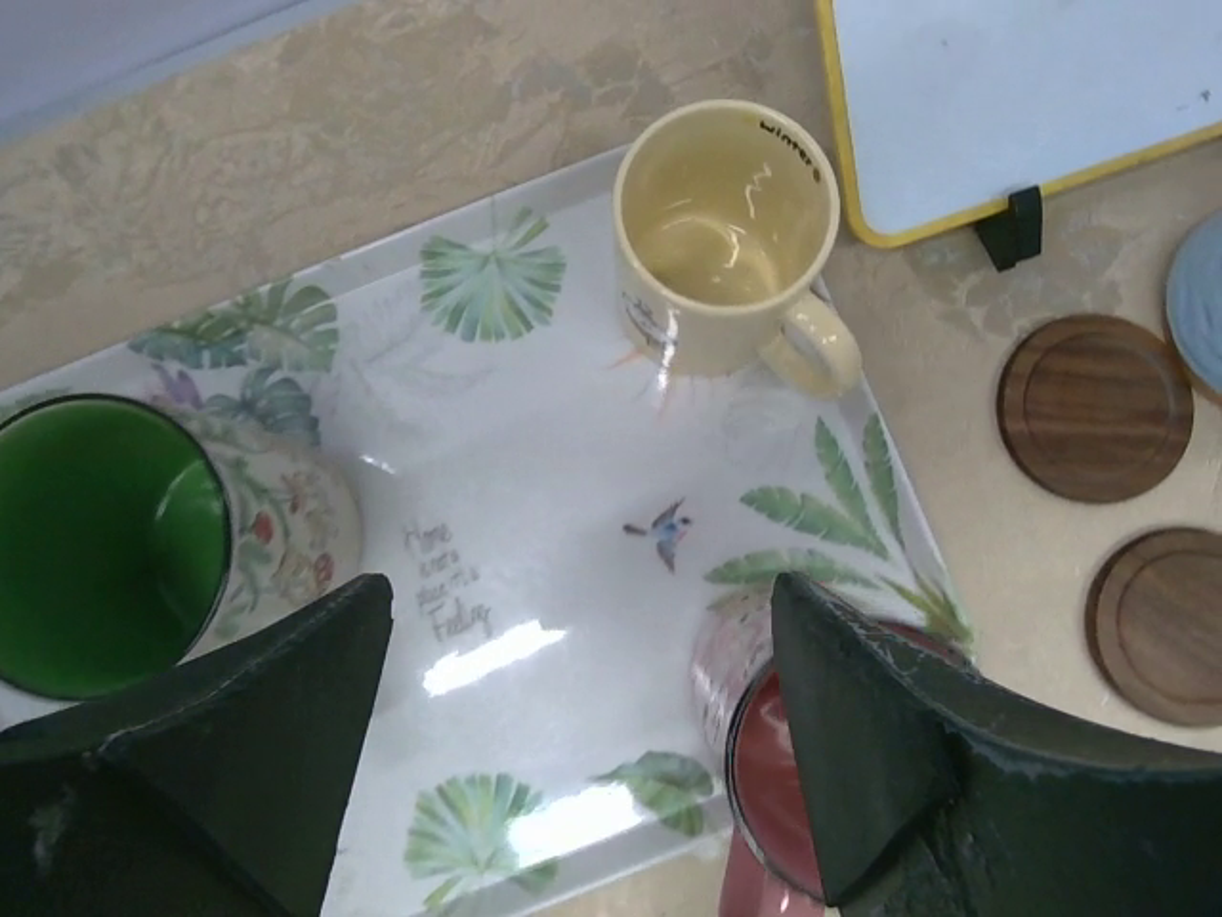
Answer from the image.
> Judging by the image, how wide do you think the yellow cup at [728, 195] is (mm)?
77
